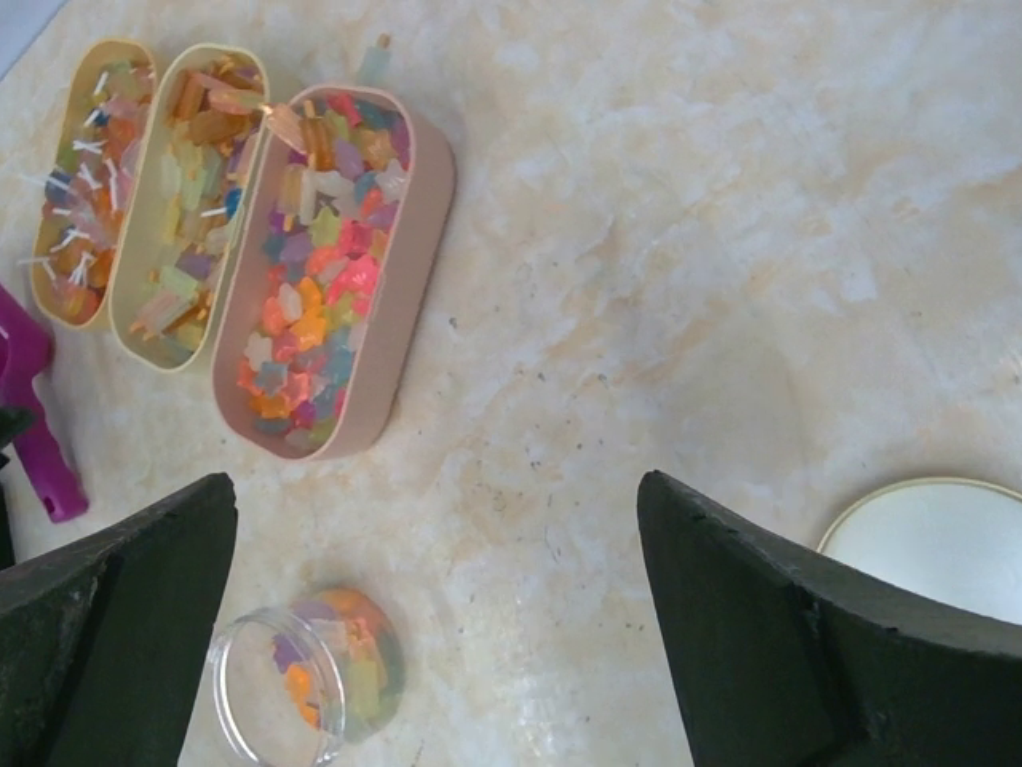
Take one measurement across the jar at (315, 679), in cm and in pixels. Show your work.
Physical size ≈ 9.6 cm
Edge pixels: (218, 709), (399, 654)
Size in pixels = √((399 - 218)² + (709 - 654)²) = 189 px
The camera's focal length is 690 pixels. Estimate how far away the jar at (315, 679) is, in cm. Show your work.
Distance from the camera = focal length × physical size / size in pixels = 690 × 9.6 / 189 = 35.0 cm
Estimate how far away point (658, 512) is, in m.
0.134
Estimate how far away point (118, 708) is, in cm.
9.5
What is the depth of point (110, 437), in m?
0.503
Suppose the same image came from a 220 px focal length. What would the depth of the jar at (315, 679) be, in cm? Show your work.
Distance from the camera = focal length × physical size / size in pixels = 220 × 9.6 / 189 = 11.2 cm
